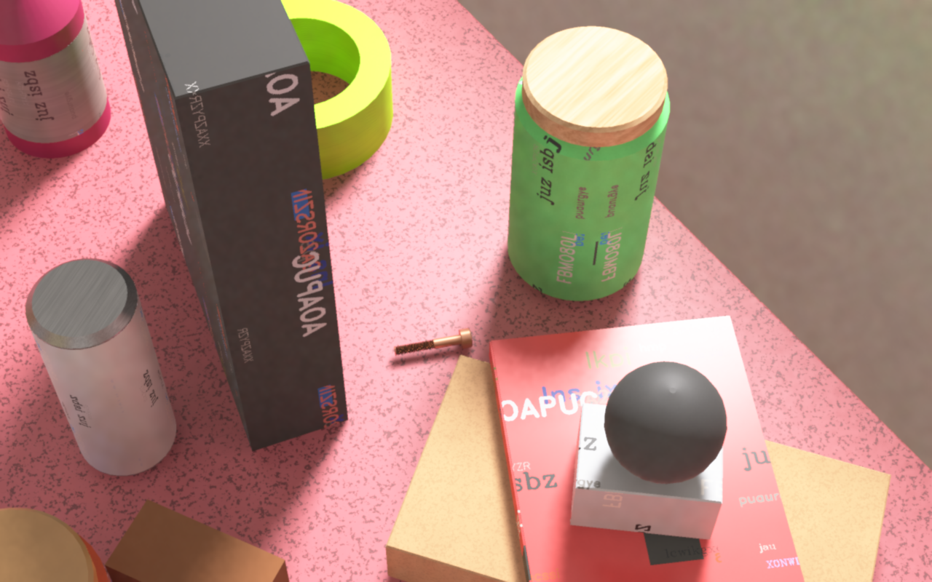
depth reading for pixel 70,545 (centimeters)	66
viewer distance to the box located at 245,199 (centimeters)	64
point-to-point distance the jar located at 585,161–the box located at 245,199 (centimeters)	20
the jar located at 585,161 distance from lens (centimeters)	76
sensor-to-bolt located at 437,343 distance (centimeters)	84
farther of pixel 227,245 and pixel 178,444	pixel 178,444
